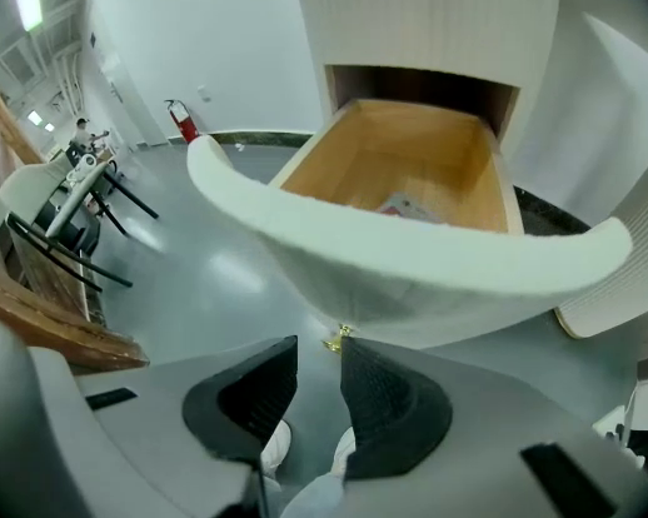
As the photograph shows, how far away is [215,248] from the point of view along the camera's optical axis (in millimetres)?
707

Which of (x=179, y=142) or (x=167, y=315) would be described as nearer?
(x=167, y=315)

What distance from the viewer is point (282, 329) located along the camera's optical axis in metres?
0.52

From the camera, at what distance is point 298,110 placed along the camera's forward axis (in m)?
0.76

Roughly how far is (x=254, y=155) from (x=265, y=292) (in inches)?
34.71

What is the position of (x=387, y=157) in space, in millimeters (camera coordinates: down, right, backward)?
(-197, 124, -331)

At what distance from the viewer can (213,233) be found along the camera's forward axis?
2.465 ft

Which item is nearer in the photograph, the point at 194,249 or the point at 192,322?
the point at 192,322

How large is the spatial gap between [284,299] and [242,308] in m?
0.15

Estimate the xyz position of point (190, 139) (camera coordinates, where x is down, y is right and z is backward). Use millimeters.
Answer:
(-944, -1053, -1145)

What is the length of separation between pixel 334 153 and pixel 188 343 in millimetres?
707

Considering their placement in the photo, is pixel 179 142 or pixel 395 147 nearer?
pixel 395 147

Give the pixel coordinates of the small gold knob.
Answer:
(339, 337)

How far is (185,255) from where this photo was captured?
720 mm

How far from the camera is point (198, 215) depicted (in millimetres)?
835

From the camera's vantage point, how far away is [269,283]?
595 mm

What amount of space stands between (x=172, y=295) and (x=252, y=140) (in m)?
1.02

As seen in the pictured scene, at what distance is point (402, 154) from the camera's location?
0.33m
